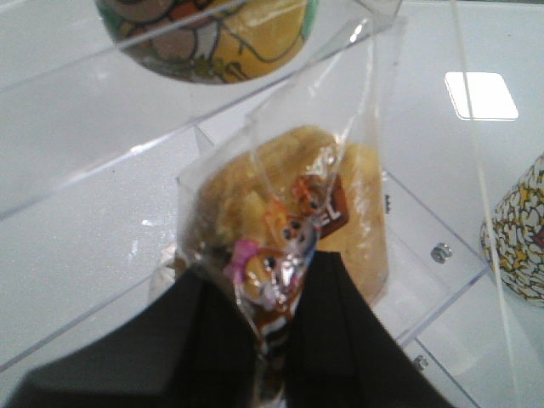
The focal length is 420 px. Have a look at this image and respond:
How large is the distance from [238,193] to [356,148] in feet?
0.165

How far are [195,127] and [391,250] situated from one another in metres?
0.193

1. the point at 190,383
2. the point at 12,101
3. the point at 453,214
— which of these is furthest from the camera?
the point at 12,101

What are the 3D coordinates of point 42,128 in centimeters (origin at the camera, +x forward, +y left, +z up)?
(35.0, 19.1, 4.7)

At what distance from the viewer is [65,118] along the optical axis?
35.8 cm

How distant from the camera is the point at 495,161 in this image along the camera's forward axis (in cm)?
36.9

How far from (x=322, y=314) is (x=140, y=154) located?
289mm

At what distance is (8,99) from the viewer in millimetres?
365

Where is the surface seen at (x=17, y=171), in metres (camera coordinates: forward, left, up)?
(0.325, 0.198, 0.011)

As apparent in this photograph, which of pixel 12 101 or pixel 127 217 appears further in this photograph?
pixel 12 101

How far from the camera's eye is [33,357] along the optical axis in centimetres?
25.2

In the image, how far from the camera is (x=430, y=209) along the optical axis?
1.110 ft

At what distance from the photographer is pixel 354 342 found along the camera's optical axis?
0.078m

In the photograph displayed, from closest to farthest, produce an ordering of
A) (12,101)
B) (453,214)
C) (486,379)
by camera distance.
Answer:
(486,379)
(453,214)
(12,101)

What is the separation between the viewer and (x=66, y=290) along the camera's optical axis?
278 millimetres

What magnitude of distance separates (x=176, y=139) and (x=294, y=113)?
24.0 centimetres

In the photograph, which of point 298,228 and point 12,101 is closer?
point 298,228

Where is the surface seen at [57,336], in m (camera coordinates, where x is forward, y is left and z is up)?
(0.262, 0.134, -0.094)

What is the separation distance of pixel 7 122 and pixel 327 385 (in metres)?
0.374

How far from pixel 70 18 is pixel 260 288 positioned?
44.3 cm

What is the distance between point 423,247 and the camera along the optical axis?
319 mm

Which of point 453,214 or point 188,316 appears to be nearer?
point 188,316

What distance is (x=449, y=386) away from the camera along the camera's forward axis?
10.42 inches
